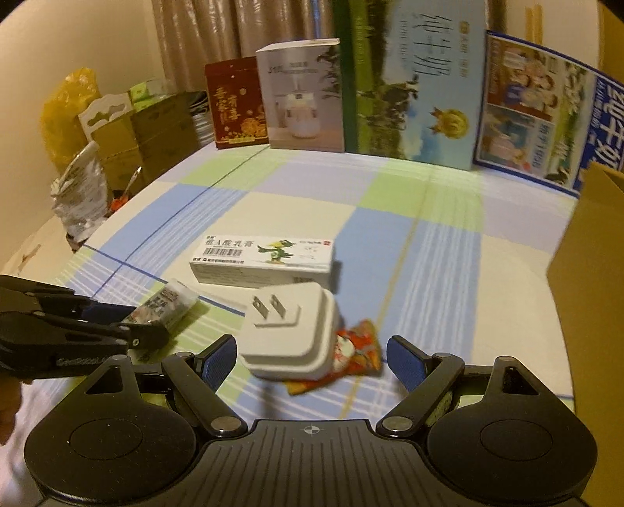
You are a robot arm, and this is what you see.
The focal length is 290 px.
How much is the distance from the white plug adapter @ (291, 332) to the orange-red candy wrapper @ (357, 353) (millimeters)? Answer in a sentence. The real-world distance between the white plug adapter @ (291, 332) and the orange-red candy wrapper @ (357, 353) is approximately 46 mm.
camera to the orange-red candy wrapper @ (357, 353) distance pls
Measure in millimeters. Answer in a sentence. The distance between the lens and the orange-red candy wrapper @ (357, 353) is 183 mm.
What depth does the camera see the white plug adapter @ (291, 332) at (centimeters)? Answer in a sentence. From where the picture was taken, the white plug adapter @ (291, 332) is about 17.5 cm away.
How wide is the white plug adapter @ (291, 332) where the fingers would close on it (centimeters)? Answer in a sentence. From the image, the width of the white plug adapter @ (291, 332) is estimated at 6.5 cm.
